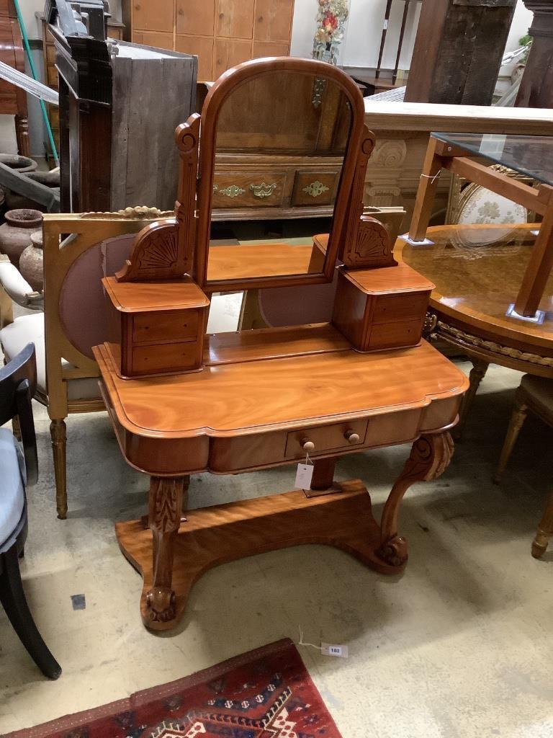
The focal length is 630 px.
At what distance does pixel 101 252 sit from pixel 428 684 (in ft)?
5.14

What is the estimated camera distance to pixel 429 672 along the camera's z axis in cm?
187

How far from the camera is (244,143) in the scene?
164 centimetres

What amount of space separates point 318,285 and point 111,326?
0.74 m

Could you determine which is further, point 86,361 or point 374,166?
point 374,166

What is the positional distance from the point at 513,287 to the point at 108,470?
5.46 feet

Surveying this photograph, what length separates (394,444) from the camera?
1712mm

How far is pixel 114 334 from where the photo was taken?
5.39ft

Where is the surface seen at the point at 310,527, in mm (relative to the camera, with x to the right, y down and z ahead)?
(122, 564, 2264)

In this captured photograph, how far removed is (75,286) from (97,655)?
1.06 meters

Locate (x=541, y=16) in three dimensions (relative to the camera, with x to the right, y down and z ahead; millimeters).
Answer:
(1483, -1971, 3553)

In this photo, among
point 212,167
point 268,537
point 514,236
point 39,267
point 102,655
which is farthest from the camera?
point 39,267

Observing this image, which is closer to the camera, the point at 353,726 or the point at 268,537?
the point at 353,726

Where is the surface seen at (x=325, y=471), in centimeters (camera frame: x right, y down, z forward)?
(18, 38, 238)

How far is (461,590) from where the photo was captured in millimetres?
2150

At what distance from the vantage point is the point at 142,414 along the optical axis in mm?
1450

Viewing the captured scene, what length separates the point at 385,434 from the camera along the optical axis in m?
1.67

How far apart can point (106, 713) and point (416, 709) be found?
84cm

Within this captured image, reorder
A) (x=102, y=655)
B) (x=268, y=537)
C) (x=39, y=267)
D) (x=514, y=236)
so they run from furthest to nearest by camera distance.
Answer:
(x=39, y=267), (x=514, y=236), (x=268, y=537), (x=102, y=655)

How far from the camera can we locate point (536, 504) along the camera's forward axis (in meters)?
2.59

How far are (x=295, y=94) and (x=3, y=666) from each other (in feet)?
5.59

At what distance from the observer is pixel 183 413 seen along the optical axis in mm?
1479

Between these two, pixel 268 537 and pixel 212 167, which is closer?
pixel 212 167
